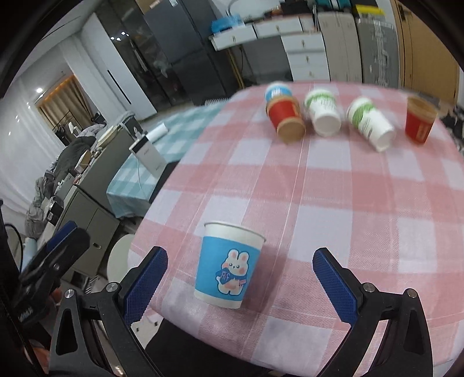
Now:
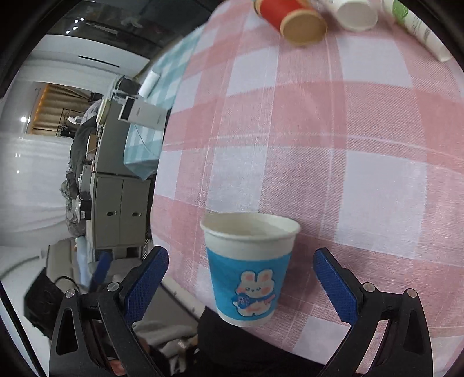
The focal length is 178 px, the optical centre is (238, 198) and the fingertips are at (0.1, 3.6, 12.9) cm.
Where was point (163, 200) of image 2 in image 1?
[153, 225]
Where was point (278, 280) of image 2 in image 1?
[250, 268]
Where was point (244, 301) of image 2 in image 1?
[226, 276]
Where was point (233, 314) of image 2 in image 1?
[212, 291]
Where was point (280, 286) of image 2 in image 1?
[250, 276]
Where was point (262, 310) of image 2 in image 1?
[236, 290]
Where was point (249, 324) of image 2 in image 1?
[222, 306]
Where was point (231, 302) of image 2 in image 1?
[215, 277]
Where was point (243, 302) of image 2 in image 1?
[224, 277]
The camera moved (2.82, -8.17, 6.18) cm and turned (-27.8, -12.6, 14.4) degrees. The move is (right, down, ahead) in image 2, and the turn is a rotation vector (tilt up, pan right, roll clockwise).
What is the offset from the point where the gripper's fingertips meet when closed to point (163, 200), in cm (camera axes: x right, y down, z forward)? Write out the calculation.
Same point in image 1: (153, 225)
Lens distortion: too large to triangulate
Depth by eye ≈ 28.8 cm
Right of the camera ≈ -13.1 cm
Down from the camera ≈ 0.4 cm
From the fingertips = (right, down, depth) - fingertips = (-13.1, 0.4, 28.8) - (0.1, 3.6, 12.9) = (-13.2, -3.2, 15.9) cm
Would closing now pinch that exact spot? no
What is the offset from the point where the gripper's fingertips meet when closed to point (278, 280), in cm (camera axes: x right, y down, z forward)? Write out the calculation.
Same point in image 1: (250, 268)
Lens distortion: small
Corrected for the turn = (250, 268) rotated by (27.8, 12.6, -14.4) degrees = (295, 170)
Parallax in y = 170 - 280 = -110 px
Pixels from centre = 170 - 198 = -28 px
Depth = (focal length * move down - pixels from centre * move ahead) / parallax = (178 * (-8.17) - (-28) * 6.18) / (-110) = (-1454.26 - (-173.04)) / (-110) = -1281.22 / (-110) = 11.6 cm
Right of the camera ≈ 2.9 cm
Down from the camera ≈ 5.9 cm
From the fingertips = (right, down, depth) - fingertips = (2.9, 5.9, 11.6) - (0.1, 3.6, 12.9) = (2.8, 2.3, -1.3) cm
Would closing now pinch that exact spot? no
